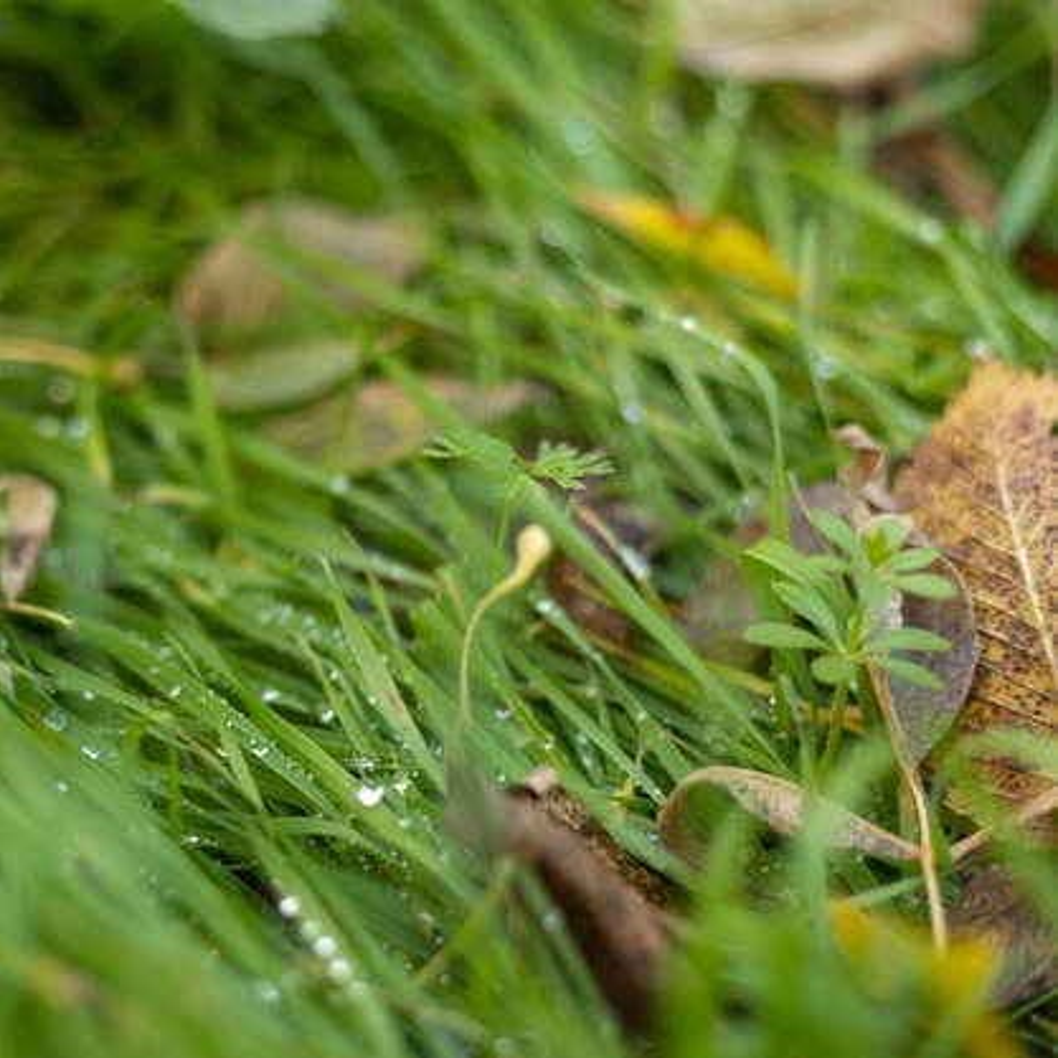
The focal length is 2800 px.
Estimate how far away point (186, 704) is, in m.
0.405
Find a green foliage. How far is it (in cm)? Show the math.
Pixel: (851, 600)
Edges: (747, 556), (947, 643)
Size in pixels = sqrt((947 - 747)^2 + (643 - 556)^2) = 218 px
Real size ≈ 3.0 cm
Distance from the camera = focal length * real size / size in pixels = 2800 * 3.0 / 218 = 38.5 cm
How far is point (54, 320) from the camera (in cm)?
52.3
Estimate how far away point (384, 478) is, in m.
0.468
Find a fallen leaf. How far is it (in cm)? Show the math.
Pixel: (386, 422)
Edges: (275, 442), (534, 391)
Size in pixels = sqrt((534 - 275)^2 + (442 - 391)^2) = 264 px
Real size ≈ 4.5 cm
Distance from the camera = focal length * real size / size in pixels = 2800 * 4.5 / 264 = 47.7 cm
